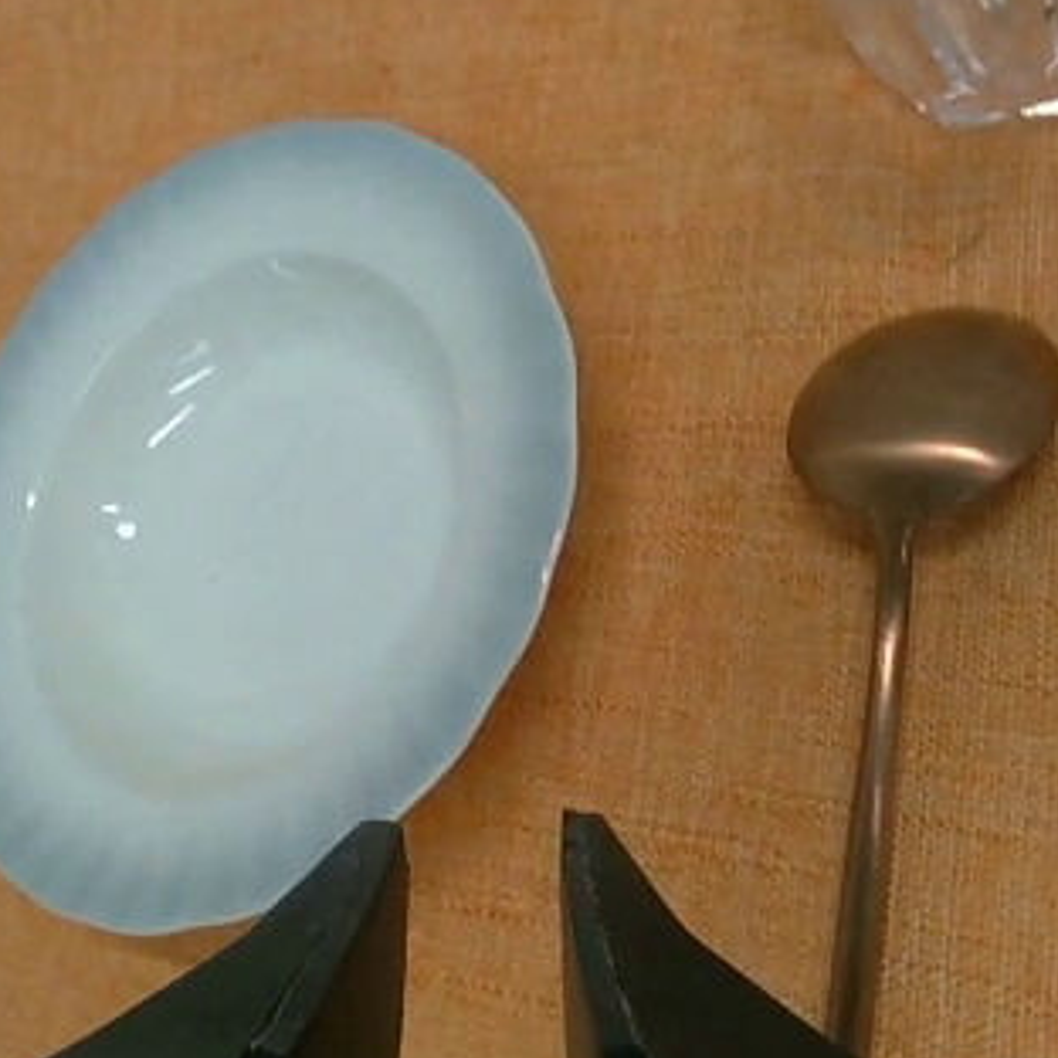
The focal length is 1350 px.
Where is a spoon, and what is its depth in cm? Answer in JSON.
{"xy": [941, 401], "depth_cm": 23.3}
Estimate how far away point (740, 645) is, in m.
0.256
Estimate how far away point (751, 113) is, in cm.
28.2
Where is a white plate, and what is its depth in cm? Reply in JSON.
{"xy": [256, 503], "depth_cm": 31.7}
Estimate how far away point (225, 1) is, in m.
0.370
